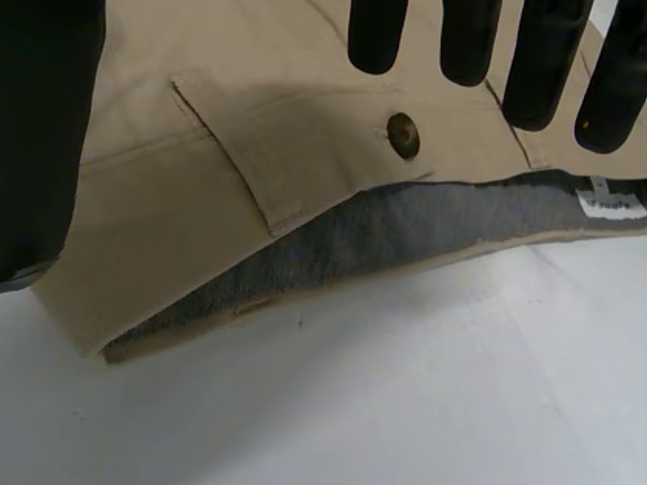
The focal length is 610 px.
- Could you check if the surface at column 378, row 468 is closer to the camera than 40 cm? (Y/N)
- Y
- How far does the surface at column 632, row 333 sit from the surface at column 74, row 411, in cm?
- 25.8 cm
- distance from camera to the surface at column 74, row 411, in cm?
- 13.9 cm
